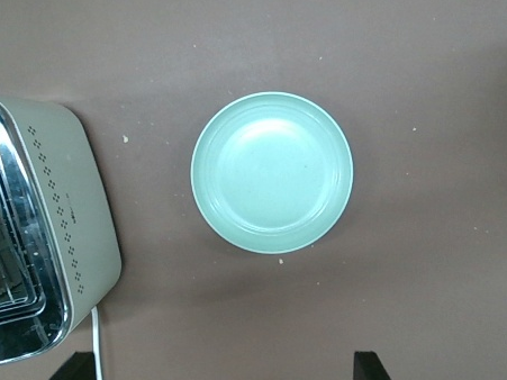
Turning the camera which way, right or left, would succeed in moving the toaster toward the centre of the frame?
left
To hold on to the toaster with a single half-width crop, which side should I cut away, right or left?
right
